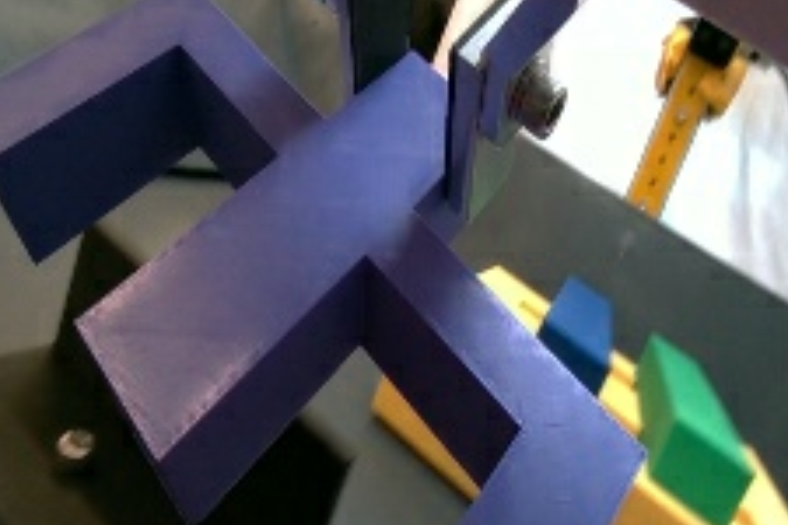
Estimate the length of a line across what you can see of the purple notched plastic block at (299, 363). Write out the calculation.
Real size ≈ 9.9 cm
Endpoints: (148, 446), (468, 272)
Size in the image = √((468 − 148)² + (446 − 272)²) = 364 px
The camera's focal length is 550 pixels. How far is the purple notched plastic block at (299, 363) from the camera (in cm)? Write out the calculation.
Depth = focal length × real size / size in the image = 550 × 9.9 / 364 = 15.0 cm
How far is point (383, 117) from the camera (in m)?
0.204
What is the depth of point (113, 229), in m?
0.197
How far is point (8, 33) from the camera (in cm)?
32.9
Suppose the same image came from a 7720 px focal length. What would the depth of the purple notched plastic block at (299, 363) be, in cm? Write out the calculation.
Depth = focal length × real size / size in the image = 7720 × 9.9 / 364 = 210.0 cm
